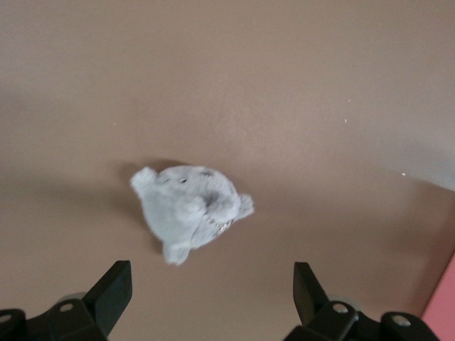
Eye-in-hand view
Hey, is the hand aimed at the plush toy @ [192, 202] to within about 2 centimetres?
no

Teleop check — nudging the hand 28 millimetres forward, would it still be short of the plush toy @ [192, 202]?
yes

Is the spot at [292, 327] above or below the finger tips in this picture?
below

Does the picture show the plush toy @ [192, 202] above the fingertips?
yes

